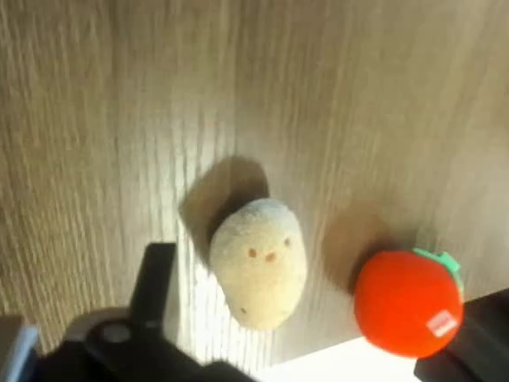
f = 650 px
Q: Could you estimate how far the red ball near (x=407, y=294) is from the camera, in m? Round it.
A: 0.31 metres
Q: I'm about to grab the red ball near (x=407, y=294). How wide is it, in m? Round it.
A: 0.05 metres
